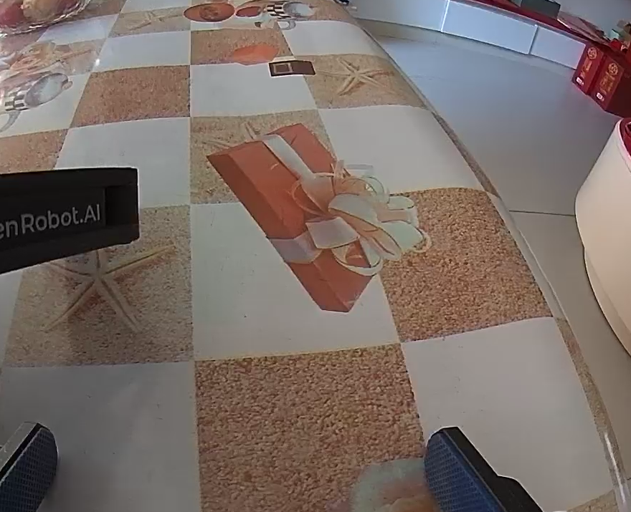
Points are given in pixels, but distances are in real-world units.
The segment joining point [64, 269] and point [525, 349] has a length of 158 millimeters.
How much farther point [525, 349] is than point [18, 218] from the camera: 65 millimeters.
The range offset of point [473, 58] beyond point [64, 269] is 1681 millimeters.
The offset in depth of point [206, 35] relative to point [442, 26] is -1517 millimeters.
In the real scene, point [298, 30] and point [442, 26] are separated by 1863 millimeters, point to point.
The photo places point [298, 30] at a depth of 285 millimeters.
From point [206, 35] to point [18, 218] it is 255 millimeters.
